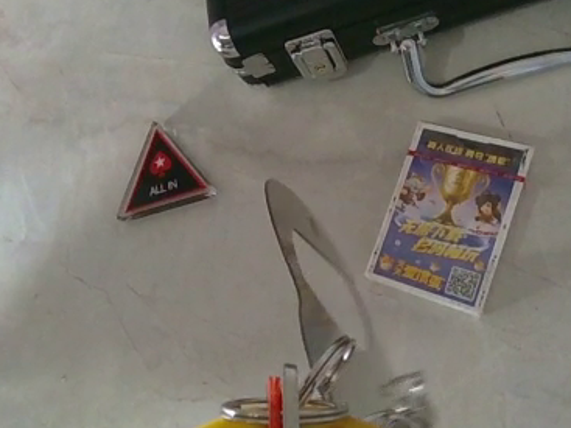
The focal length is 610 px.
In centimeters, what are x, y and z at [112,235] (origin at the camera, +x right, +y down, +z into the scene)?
(-11.3, 1.4, 39.8)

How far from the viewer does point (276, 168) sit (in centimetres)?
36.9

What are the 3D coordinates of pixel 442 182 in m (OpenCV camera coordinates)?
(0.081, -0.016, 0.315)

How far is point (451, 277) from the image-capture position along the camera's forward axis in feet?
0.991

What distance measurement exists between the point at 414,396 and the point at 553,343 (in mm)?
72

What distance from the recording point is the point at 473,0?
31.7cm

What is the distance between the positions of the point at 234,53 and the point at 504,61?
14.5 cm

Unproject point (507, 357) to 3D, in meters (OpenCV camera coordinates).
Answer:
(0.109, 0.070, 0.300)

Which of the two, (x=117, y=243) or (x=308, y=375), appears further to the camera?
(x=117, y=243)

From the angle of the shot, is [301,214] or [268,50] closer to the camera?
[268,50]

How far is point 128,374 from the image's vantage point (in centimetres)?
36.9

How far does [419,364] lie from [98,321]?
20.0 centimetres

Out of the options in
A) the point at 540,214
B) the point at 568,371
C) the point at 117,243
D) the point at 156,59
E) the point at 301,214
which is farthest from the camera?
the point at 156,59

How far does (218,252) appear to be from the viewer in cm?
36.9

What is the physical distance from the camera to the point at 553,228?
0.308 metres

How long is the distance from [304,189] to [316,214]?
0.018 metres

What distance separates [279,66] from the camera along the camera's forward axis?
35.1 centimetres

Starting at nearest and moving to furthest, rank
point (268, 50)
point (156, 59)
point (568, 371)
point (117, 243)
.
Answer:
point (568, 371)
point (268, 50)
point (117, 243)
point (156, 59)

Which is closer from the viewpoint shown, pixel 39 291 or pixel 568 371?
pixel 568 371

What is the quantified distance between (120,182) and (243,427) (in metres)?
0.344

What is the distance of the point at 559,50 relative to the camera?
32.1 cm

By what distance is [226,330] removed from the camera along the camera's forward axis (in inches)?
13.94

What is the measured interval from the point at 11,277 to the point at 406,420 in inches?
11.04
